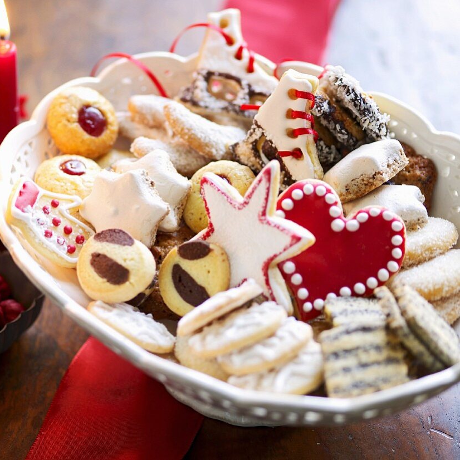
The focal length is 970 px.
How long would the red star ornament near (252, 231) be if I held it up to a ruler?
About 3.1 inches
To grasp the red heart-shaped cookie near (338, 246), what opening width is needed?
About 2.6 inches
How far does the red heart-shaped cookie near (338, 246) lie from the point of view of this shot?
About 19.1 inches
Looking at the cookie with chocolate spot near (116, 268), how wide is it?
About 1.6 inches
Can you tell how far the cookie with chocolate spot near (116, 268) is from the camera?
About 18.9 inches
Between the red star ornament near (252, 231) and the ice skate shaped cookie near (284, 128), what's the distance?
About 3.1 inches
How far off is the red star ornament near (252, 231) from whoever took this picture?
About 18.8 inches
